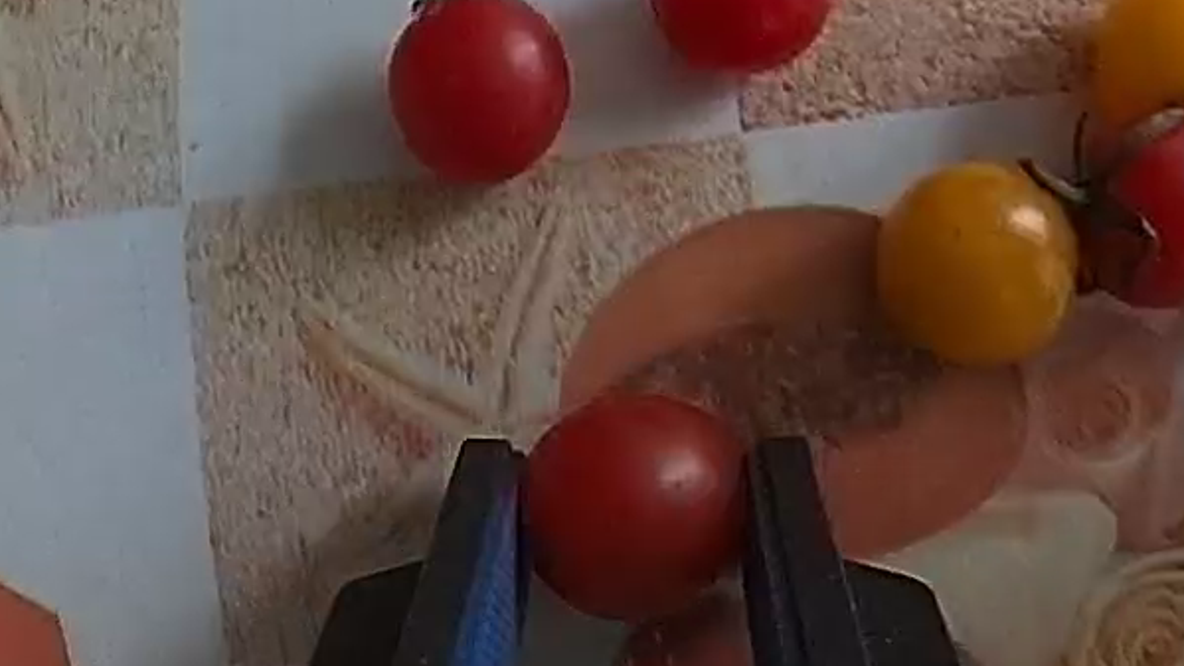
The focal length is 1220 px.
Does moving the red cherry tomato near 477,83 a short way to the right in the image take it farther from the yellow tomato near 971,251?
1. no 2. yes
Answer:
1. no
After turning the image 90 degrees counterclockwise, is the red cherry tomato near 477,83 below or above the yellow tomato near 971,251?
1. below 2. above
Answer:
1. below
